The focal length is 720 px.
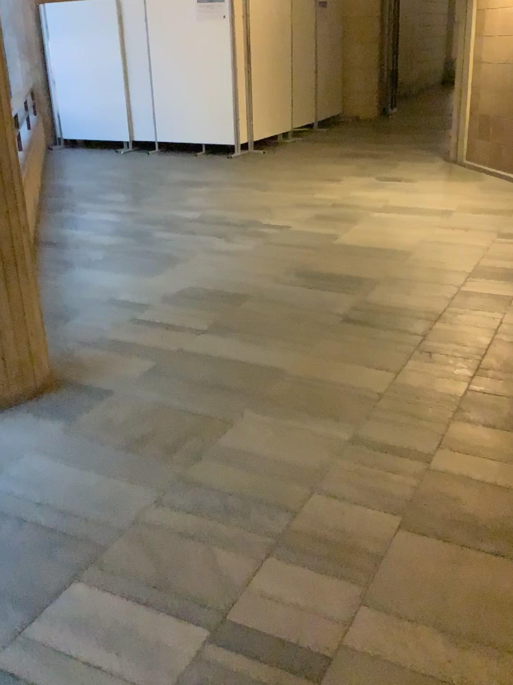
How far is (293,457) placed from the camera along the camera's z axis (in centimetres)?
263

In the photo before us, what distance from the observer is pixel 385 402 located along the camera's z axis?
118 inches

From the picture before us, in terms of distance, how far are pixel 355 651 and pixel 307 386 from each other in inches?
57.2

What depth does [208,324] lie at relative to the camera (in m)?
3.80

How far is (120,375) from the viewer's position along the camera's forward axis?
3.27m

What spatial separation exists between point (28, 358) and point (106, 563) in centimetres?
122

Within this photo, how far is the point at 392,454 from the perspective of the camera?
263cm

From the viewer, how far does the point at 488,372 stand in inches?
126

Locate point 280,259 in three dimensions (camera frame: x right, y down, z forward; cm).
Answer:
(16, -55, 477)

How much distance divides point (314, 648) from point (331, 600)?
0.56ft

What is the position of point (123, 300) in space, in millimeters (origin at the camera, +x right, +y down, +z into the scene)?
(-763, -241, 4152)

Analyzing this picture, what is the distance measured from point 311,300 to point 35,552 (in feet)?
7.60

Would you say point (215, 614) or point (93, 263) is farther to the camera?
point (93, 263)

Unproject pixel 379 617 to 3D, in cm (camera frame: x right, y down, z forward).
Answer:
(32, 71, 191)

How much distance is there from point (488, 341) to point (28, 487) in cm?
221

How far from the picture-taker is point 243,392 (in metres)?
3.09

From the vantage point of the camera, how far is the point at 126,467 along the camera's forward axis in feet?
8.50

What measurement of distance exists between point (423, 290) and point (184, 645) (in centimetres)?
284

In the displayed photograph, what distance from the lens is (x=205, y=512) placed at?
2.35 meters
